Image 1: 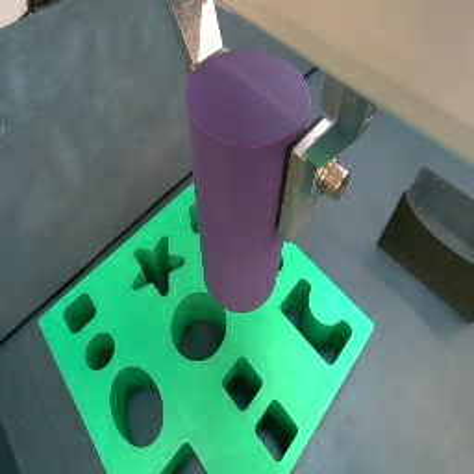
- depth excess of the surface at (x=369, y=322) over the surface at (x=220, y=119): 0.17 m
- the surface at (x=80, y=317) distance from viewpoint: 0.30 m
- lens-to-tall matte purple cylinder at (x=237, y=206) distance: 0.12 m
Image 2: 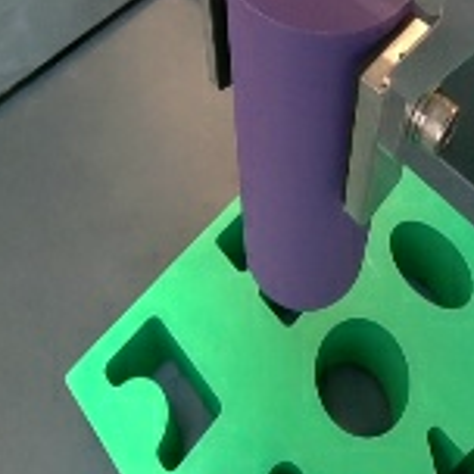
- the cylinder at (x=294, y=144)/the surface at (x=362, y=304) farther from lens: The surface at (x=362, y=304)
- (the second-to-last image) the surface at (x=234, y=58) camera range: 0.12 m
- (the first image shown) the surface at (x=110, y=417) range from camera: 0.24 m
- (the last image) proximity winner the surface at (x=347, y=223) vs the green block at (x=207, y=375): The surface at (x=347, y=223)
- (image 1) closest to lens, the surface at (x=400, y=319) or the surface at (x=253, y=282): The surface at (x=253, y=282)
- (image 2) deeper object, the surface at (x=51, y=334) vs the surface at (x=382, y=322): The surface at (x=51, y=334)
